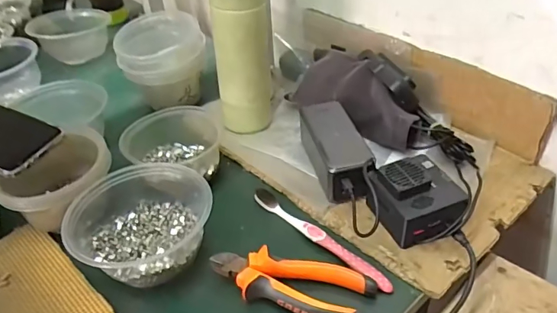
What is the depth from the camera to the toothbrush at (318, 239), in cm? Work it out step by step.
Edges: (254, 190), (393, 291)
True size parallel to the image plane ≈ 17.6 cm
Size in the image = sqrt((393 - 254)^2 + (291 - 190)^2) = 172 px
Focal length ≈ 460 px
Depth = focal length * true size / size in the image = 460 * 17.6 / 172 = 47.1 cm
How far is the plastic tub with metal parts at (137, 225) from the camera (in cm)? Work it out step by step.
Edges: (61, 222), (207, 221)
True size parallel to the image plane ≈ 14.9 cm
Size in the image = sqrt((207 - 61)^2 + (222 - 221)^2) = 146 px
Depth = focal length * true size / size in the image = 460 * 14.9 / 146 = 46.9 cm
